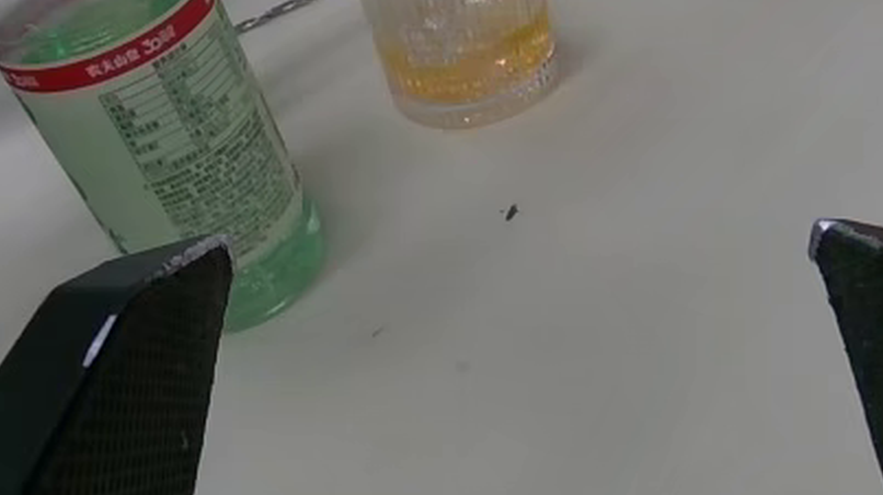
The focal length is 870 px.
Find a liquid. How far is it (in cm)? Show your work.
Pixel: (171, 150)
Edge pixels: (86, 200), (258, 91)
Size in pixels = √((258 − 86)² + (200 − 91)²) = 204 px
Physical size ≈ 5.6 cm
Depth = focal length × physical size / size in pixels = 870 × 5.6 / 204 = 23.9 cm
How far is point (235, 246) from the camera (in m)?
0.250
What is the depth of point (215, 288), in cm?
9.8
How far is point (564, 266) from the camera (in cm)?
25.3
